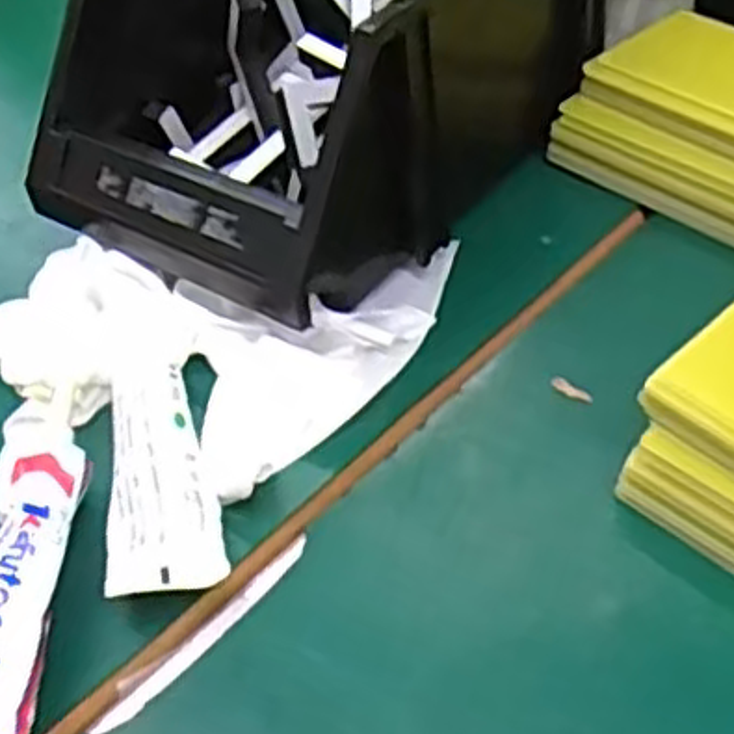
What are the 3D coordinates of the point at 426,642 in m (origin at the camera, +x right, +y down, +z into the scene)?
(0.019, 0.087, 0.355)

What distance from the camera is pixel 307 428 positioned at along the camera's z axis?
1.360ft

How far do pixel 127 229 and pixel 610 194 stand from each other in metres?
0.217

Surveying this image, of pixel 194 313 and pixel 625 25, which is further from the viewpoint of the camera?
pixel 625 25

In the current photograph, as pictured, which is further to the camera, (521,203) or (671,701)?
(521,203)

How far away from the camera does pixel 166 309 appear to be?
46.0 centimetres

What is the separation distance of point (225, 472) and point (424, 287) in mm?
127

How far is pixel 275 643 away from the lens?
1.162 feet

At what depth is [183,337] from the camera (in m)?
0.449

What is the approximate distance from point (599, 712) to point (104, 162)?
0.946ft

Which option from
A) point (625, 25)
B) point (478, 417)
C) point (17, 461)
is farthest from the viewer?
point (625, 25)

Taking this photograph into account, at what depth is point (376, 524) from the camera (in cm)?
38.7

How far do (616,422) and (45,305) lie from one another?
0.231 m

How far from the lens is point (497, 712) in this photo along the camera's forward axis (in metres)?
0.337

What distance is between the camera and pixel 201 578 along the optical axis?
36.8 centimetres

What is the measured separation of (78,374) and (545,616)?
199 mm

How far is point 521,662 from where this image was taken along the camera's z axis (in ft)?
1.145

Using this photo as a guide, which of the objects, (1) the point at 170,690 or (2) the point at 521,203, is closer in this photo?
(1) the point at 170,690

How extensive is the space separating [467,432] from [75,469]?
0.140 m

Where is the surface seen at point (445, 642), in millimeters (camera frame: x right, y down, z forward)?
(25, 87, 355)

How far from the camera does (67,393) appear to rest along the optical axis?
421 mm

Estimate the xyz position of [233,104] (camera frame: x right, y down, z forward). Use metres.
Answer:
(-0.062, -0.122, 0.520)

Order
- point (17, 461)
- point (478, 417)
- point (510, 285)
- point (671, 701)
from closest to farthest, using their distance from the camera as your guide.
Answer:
point (671, 701), point (17, 461), point (478, 417), point (510, 285)
